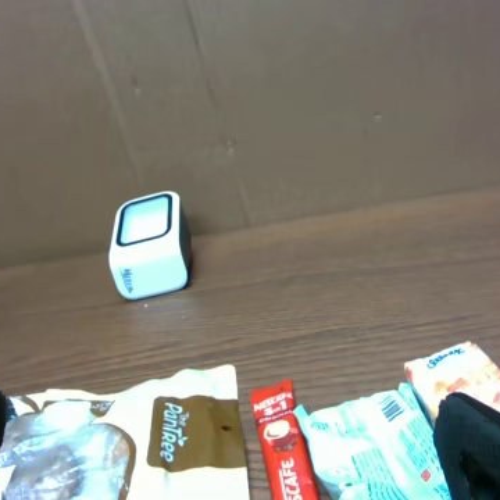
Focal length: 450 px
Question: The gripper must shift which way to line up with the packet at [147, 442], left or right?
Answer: Left.

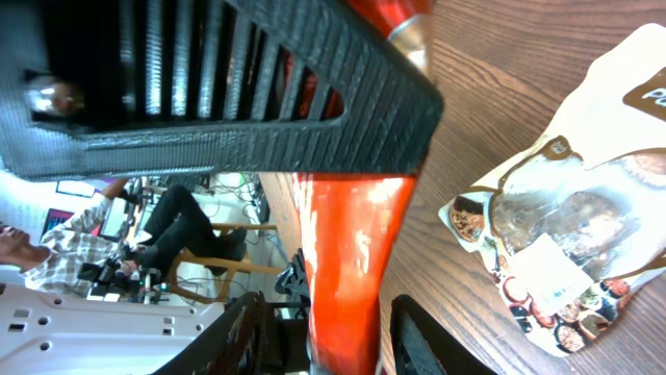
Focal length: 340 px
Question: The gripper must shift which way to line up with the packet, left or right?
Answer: Right.

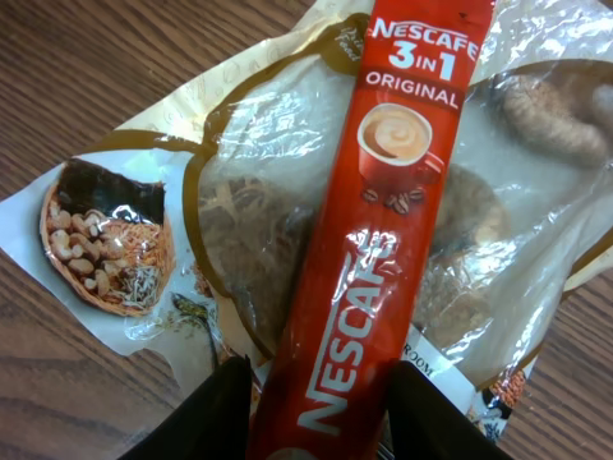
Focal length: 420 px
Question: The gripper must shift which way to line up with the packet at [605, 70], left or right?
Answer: Right.

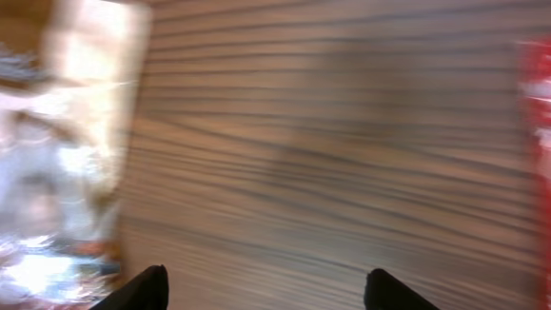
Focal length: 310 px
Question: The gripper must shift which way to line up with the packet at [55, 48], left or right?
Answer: Left.

